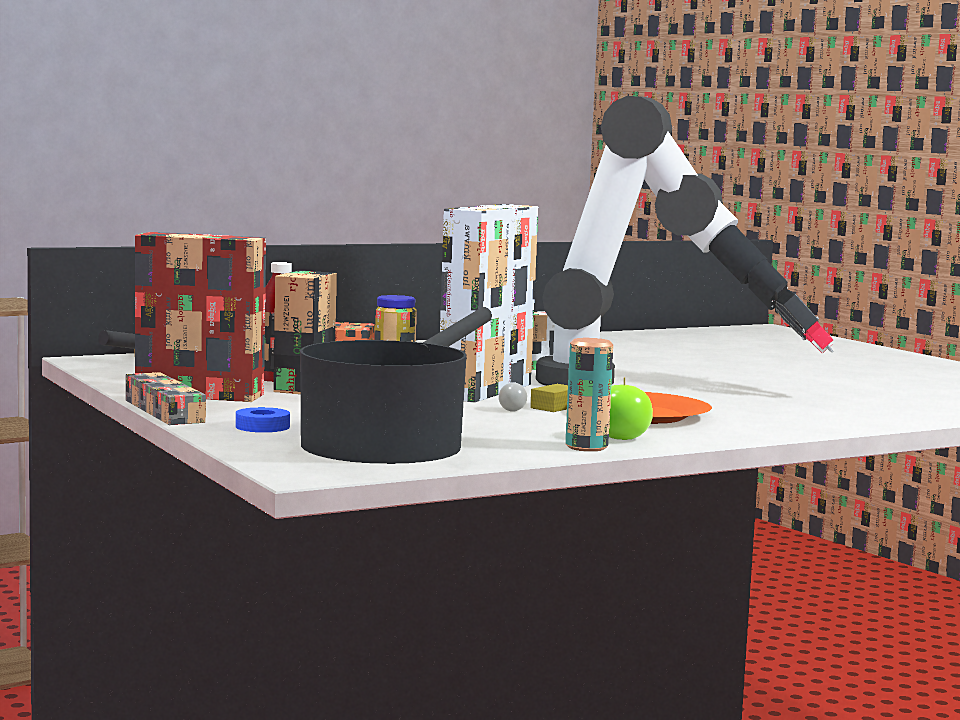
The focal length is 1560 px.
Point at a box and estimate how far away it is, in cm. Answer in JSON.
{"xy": [549, 398], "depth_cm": 214.8}
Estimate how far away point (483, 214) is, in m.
2.160
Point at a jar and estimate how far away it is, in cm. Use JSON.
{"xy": [395, 318], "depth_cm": 249.2}
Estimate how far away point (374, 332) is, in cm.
260.2
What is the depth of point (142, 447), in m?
2.578
